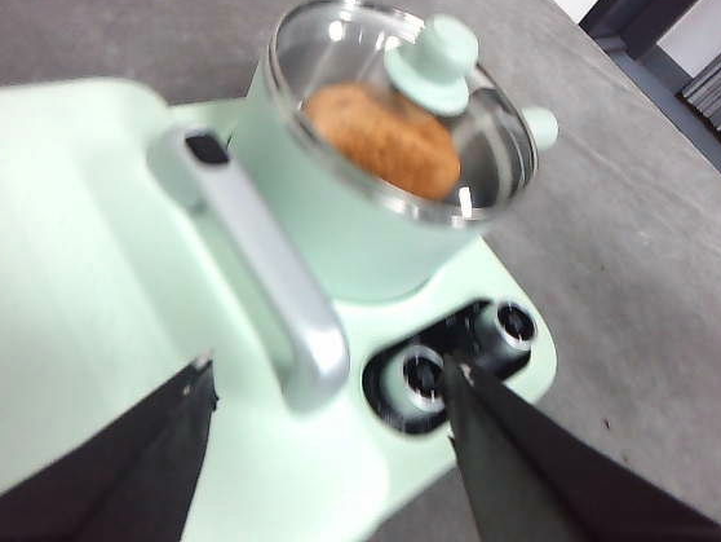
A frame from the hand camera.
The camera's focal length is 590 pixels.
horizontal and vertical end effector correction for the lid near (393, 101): 1.2in to the right, 1.1in up
